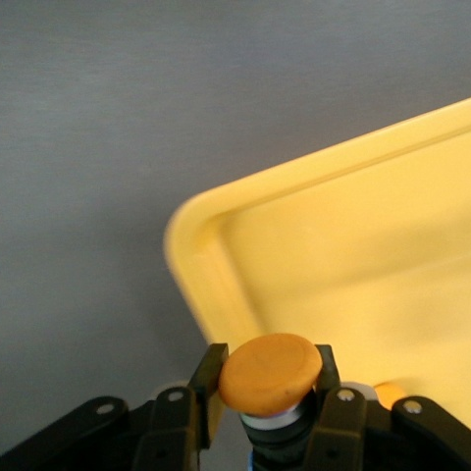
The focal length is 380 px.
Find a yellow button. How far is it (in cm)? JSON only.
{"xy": [268, 375], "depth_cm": 13.1}
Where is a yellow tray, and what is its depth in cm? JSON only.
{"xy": [427, 245], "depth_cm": 25.4}
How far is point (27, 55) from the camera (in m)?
0.213
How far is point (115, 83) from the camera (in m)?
0.219
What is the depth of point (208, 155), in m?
0.234
